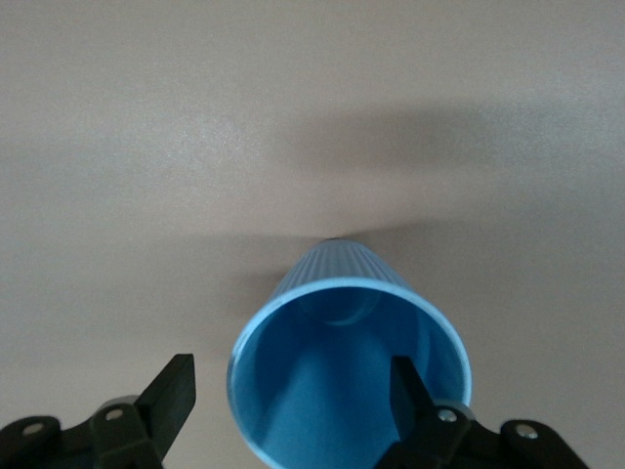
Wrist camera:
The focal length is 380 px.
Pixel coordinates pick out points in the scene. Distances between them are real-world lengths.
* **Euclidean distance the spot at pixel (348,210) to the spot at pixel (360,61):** 3.1 in.
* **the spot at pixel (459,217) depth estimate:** 8.5 in.
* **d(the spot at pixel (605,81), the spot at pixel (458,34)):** 3.2 in.
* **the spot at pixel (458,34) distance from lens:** 7.6 in.
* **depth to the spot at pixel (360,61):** 7.8 in.
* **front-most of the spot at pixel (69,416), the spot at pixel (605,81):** The spot at pixel (605,81).
